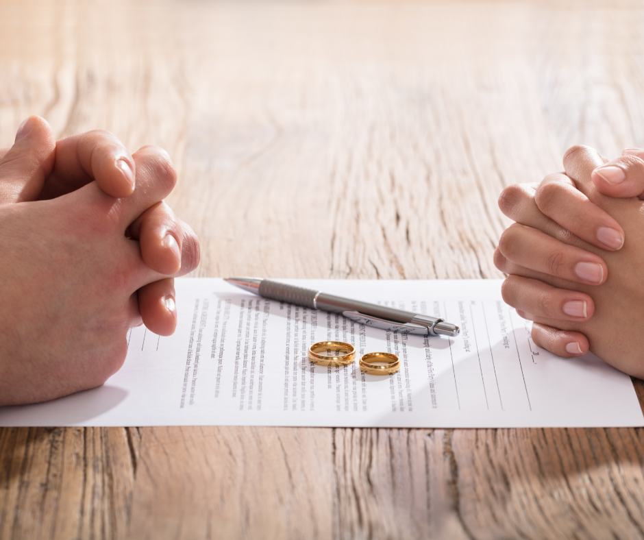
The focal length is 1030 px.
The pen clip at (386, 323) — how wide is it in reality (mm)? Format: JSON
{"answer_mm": 6}
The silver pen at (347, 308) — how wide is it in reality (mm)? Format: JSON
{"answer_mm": 9}
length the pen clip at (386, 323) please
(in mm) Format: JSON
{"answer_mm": 47}
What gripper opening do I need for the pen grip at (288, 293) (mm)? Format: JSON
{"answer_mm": 9}
